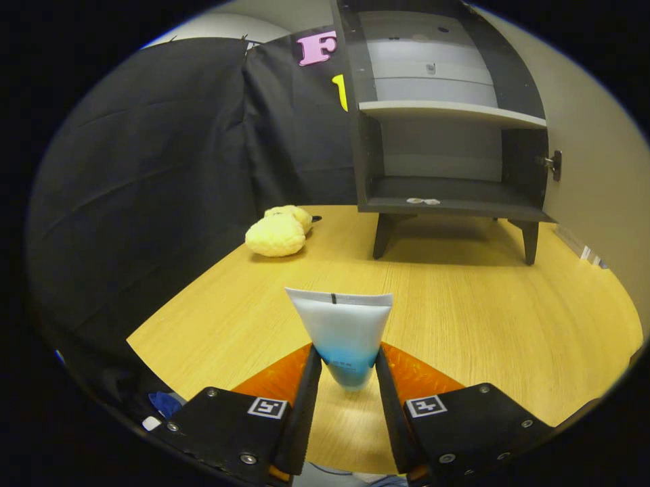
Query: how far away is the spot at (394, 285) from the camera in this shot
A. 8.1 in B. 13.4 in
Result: B
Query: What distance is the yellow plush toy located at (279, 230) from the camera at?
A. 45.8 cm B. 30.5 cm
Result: A
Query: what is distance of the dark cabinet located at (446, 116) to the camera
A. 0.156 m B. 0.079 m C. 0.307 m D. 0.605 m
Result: C
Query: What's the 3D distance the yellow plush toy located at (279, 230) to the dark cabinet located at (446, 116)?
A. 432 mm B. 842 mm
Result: A
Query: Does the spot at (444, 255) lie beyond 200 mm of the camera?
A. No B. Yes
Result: B
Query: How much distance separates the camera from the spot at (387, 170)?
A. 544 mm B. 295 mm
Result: A
